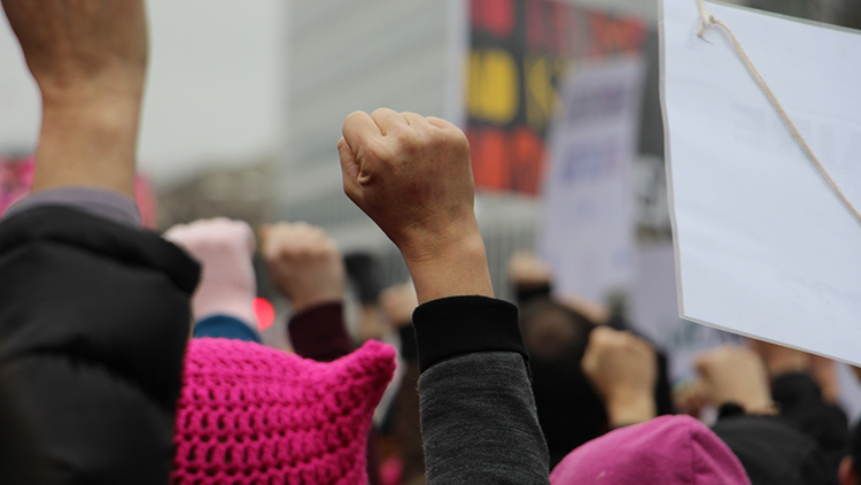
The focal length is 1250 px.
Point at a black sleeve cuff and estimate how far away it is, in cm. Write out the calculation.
Location: (465, 329)
Endpoints: (416, 331), (518, 325)
Span in pixels = sqrt((518 - 416)**2 + (331 - 325)**2) = 102 px
True span ~ 7.9 cm
Distance from the camera = focal length * true span / span in pixels = 1250 * 7.9 / 102 = 96.8 cm
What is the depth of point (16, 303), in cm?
79.3
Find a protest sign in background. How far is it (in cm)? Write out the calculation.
Location: (592, 178)
Endpoints: (583, 295), (604, 61)
Span in pixels = sqrt((604 - 583)**2 + (295 - 61)**2) = 235 px
True span ~ 68.7 cm
Distance from the camera = focal length * true span / span in pixels = 1250 * 68.7 / 235 = 365.4 cm
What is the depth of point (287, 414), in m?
1.005
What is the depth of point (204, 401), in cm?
96.9
